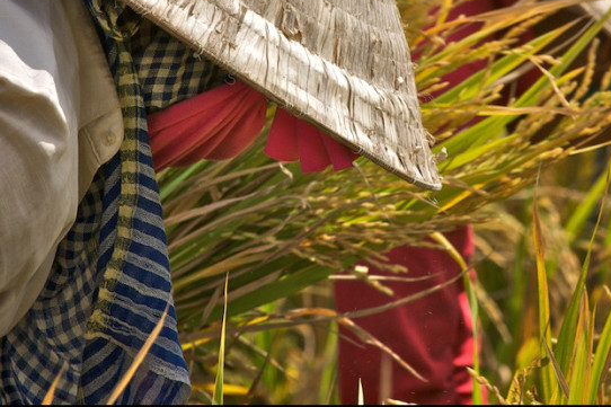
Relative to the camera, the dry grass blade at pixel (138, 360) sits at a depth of 122 centimetres.
